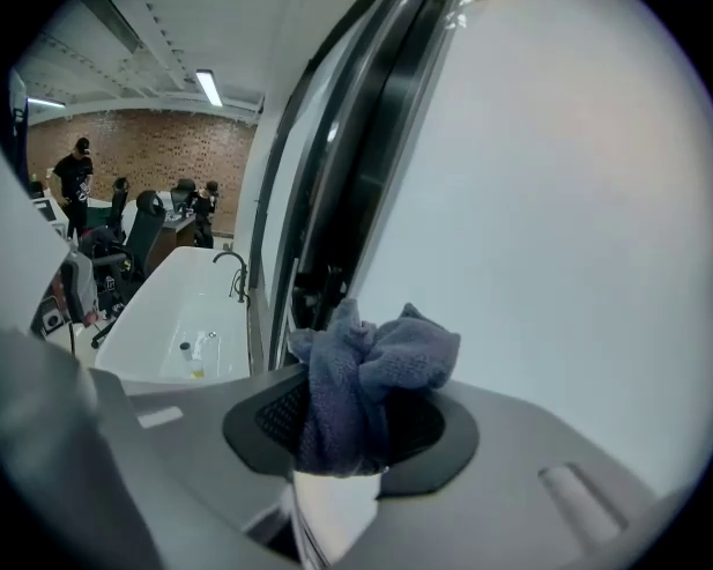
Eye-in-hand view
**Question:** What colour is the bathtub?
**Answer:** The bathtub is white.

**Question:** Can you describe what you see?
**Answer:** A bunched-up cloth is held at your gripper beside a large pale panel, with a white bathtub, office chairs and two people in black in the room beyond.

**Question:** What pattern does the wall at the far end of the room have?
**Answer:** It has a brick pattern.

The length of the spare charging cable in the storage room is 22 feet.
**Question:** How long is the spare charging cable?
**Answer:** 22 feet

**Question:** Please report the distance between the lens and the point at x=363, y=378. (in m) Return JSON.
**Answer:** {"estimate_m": 0.075}

